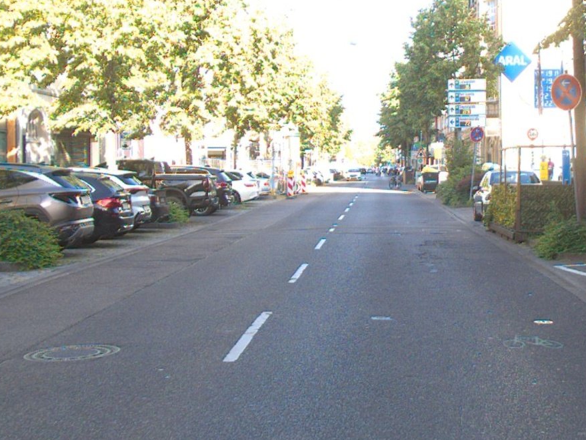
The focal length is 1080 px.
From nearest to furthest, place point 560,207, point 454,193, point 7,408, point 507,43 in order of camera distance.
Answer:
point 7,408 < point 560,207 < point 454,193 < point 507,43

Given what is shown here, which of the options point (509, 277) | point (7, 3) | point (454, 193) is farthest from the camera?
point (454, 193)

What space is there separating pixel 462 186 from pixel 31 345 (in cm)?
3322

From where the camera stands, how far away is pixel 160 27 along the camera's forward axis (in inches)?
1095

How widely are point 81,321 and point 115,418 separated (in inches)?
192

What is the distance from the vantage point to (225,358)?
28.5 feet

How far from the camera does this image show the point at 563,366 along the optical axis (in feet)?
27.2

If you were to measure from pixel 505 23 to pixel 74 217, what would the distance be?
4735cm

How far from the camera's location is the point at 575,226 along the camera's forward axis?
57.8 feet

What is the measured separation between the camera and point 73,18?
28.9 meters

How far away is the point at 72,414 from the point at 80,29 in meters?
23.2

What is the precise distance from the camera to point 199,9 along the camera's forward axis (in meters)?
29.4

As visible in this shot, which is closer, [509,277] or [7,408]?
[7,408]

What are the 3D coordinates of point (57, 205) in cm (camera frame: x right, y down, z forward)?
(-412, -25, 1947)

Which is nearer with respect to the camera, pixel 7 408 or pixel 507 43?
pixel 7 408

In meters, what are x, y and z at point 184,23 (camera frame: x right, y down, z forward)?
(-2.92, -5.05, 29.22)

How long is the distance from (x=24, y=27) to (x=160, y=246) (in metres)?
8.94

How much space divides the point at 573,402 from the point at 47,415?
337 cm

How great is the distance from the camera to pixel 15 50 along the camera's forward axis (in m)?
29.4

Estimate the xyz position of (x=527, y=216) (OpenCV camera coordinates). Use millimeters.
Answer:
(4730, -59, 21400)

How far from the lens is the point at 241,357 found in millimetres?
8680

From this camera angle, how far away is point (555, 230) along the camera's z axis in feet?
60.6
